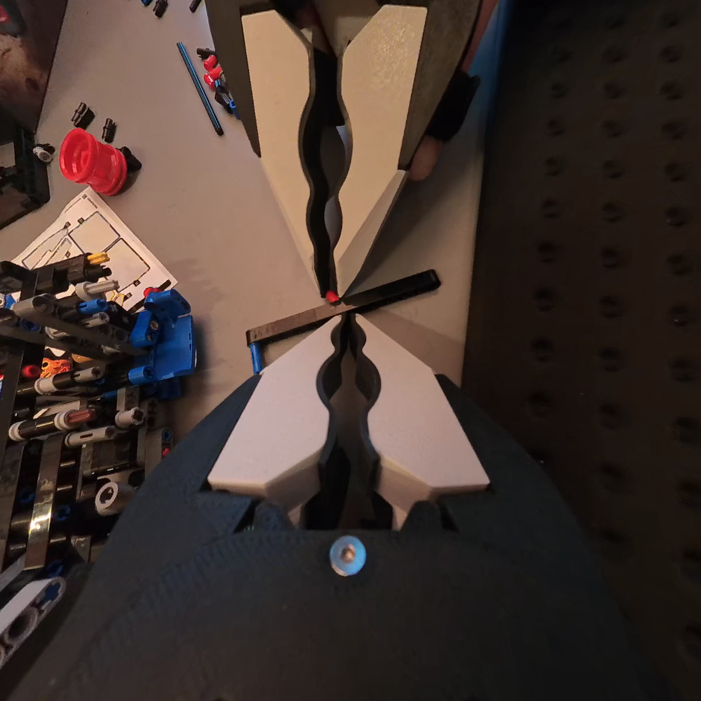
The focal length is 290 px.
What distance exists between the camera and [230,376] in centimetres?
15.6

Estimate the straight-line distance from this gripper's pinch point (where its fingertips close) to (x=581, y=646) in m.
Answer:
0.129

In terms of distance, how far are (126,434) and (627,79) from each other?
0.285 m

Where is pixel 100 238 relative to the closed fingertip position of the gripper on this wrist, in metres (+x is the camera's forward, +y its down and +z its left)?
(0.036, -0.056, 0.160)

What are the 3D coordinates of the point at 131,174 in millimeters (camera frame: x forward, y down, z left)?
(199, -119, 148)

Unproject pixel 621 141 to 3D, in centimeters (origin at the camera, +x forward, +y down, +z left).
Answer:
(13.0, -9.3, -12.0)

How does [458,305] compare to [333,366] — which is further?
[458,305]

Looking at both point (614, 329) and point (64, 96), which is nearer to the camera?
point (614, 329)

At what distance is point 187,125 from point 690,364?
11.77 inches

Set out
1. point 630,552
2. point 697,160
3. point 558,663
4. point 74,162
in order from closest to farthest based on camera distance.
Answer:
point 558,663 → point 630,552 → point 697,160 → point 74,162

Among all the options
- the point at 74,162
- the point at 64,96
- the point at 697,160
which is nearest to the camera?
the point at 697,160

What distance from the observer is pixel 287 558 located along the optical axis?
0.159 ft

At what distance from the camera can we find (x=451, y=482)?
0.064m

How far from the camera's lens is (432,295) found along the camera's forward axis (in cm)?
14.9

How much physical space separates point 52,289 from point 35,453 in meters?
0.072

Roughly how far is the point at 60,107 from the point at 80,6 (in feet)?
0.356

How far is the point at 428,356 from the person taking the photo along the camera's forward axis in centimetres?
14.3

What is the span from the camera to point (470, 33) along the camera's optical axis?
86 mm

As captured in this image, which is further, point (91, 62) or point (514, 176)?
point (91, 62)

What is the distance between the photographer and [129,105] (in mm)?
213

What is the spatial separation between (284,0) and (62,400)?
179 mm

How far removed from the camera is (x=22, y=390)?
0.116 metres

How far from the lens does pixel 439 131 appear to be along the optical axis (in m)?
0.122

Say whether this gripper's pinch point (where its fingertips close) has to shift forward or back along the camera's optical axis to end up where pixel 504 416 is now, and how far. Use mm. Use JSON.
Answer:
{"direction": "back", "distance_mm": 36}

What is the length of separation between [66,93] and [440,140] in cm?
29.7

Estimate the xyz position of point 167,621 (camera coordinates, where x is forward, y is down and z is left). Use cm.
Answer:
(4.2, 3.9, 2.6)

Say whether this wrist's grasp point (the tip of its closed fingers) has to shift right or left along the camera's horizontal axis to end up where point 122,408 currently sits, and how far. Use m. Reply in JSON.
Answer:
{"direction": "left", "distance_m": 0.103}
